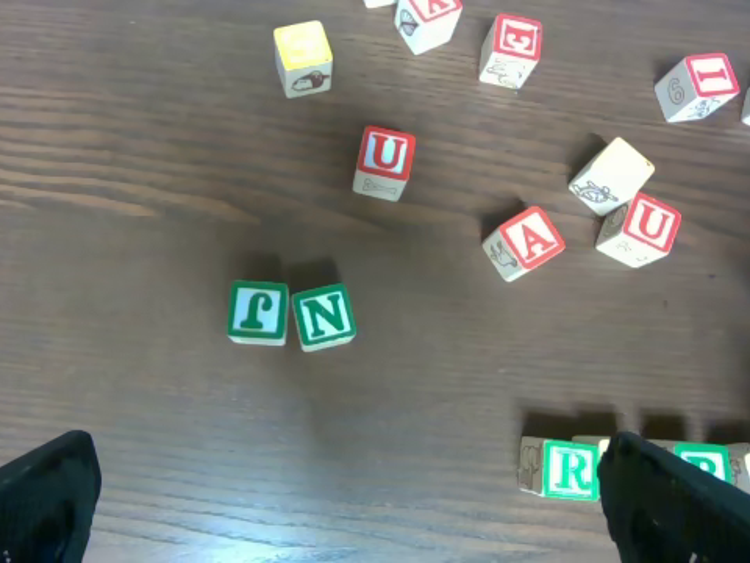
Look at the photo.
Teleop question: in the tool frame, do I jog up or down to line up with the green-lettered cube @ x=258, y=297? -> down
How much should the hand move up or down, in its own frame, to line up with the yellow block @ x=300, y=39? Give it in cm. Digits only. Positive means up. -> 6.9
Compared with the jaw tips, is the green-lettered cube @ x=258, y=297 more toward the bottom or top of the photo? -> top
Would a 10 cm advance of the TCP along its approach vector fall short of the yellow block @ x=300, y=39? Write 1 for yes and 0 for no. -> 1
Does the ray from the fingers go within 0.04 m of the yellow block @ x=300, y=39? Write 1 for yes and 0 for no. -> 0
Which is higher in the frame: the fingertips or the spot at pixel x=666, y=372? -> the spot at pixel x=666, y=372
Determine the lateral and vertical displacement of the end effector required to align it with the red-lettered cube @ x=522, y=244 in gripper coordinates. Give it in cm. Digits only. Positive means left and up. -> [-10.1, -3.4]
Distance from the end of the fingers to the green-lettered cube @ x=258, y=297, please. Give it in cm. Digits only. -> 18.0
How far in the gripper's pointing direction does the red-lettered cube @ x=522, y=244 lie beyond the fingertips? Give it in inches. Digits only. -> 7.7
